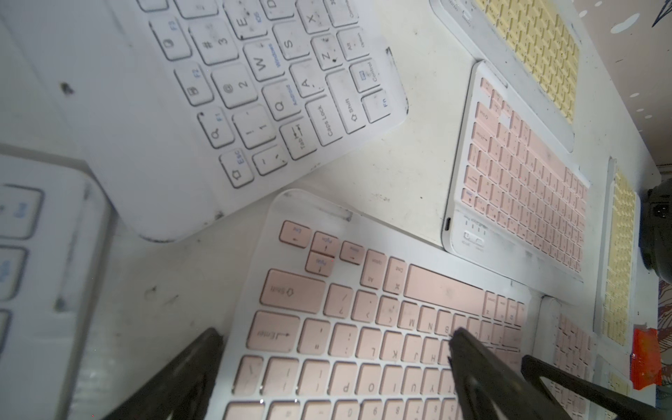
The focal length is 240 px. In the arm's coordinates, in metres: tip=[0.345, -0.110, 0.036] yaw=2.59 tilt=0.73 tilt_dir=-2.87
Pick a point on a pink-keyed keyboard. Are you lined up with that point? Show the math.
Pink-keyed keyboard: at (355, 302)
Going straight down, the gripper lands at: (312, 320)
Gap right in the picture: about 0.026 m
Gap up in the picture: about 0.003 m
Picture right, in the arm's axes = (cos(yaw), sin(yaw)) = (cos(2.59), sin(2.59)) = (-0.852, 0.524)
Picture up, in the arm's axes = (-sin(yaw), cos(yaw)) = (-0.524, -0.852)
Move = gap right * picture right + gap up * picture up = 0.026 * (-0.852, 0.524) + 0.003 * (-0.524, -0.852) = (-0.024, 0.011) m
Goal = tip + move = (0.345, -0.110) + (-0.024, 0.011) = (0.321, -0.099) m
Distance to move = sqrt((-0.024)^2 + 0.011^2) = 0.026 m
Lined up (within 0.02 m)? 0.026 >= 0.02, so no
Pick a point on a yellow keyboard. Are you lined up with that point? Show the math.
Yellow keyboard: at (528, 23)
Going straight down, the gripper lands at: (312, 320)
Gap right in the picture: about 0.225 m
Gap up in the picture: about 0.220 m
Picture right, in the arm's axes = (cos(yaw), sin(yaw)) = (cos(2.59), sin(2.59)) = (-0.852, 0.524)
Picture up, in the arm's axes = (-sin(yaw), cos(yaw)) = (-0.524, -0.852)
Move = gap right * picture right + gap up * picture up = 0.225 * (-0.852, 0.524) + 0.220 * (-0.524, -0.852) = (-0.307, -0.070) m
Goal = tip + move = (0.345, -0.110) + (-0.307, -0.070) = (0.038, -0.180) m
Distance to move = sqrt((-0.307)^2 + (-0.070)^2) = 0.315 m
Lined up (within 0.02 m)? 0.315 >= 0.02, so no
